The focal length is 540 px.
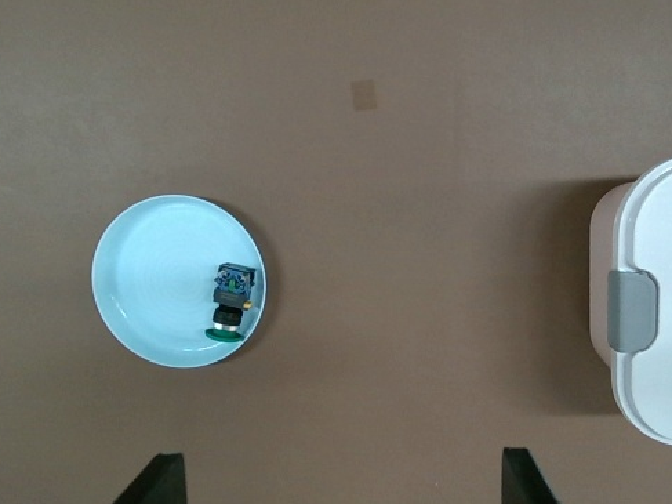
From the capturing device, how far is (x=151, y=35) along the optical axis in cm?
56.4

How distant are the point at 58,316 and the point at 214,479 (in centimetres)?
25.2

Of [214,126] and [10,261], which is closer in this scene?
[214,126]

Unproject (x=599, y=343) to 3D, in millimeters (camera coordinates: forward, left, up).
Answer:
(497, -256, -89)

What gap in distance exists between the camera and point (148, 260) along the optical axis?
1.933 feet

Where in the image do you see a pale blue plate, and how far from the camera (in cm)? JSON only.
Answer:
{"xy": [144, 286], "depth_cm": 59.4}

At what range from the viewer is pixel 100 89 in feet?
1.89

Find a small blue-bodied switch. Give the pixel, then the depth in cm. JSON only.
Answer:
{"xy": [228, 300], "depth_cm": 55.9}

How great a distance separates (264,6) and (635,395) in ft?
1.63

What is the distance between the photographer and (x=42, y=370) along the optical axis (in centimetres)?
62.5

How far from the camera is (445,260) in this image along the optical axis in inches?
22.04

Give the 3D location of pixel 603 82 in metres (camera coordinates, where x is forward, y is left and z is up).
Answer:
(0.520, -0.271, 0.172)

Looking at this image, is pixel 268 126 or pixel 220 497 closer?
pixel 268 126

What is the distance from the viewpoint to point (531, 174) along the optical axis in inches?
21.22

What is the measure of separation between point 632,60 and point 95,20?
547 mm

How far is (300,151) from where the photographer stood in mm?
562

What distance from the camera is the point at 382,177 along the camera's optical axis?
0.56m

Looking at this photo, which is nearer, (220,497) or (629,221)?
(629,221)

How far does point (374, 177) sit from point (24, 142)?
1.224 ft
